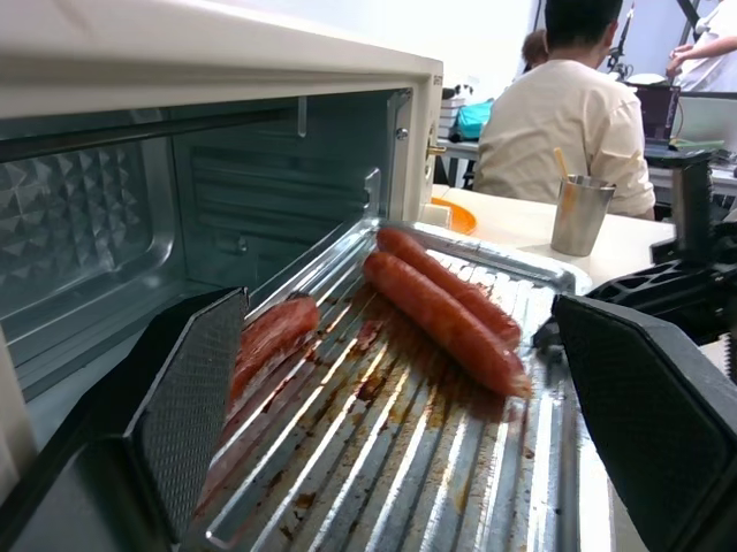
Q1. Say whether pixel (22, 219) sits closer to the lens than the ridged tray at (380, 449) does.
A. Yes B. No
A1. B

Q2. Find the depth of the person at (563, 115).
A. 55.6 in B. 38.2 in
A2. B

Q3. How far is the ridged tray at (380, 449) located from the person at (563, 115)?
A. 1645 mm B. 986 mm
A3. B

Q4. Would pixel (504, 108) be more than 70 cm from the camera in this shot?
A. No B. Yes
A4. B

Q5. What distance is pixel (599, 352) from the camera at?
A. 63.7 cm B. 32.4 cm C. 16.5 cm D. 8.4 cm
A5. D

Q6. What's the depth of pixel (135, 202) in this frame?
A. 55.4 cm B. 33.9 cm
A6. B

